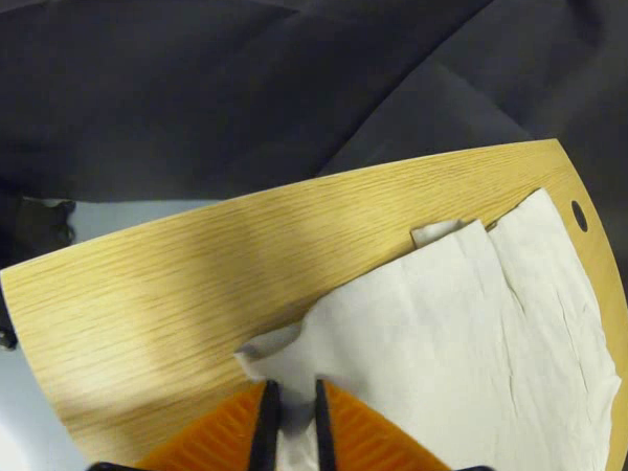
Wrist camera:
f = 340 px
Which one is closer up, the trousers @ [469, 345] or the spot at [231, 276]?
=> The spot at [231, 276]
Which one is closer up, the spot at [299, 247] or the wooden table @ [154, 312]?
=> The wooden table @ [154, 312]
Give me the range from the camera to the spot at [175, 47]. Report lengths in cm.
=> About 33.5 centimetres
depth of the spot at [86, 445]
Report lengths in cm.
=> About 8.7 centimetres
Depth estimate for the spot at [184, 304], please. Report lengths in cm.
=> About 12.7 centimetres
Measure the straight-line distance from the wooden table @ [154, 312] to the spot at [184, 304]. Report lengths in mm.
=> About 13 millimetres
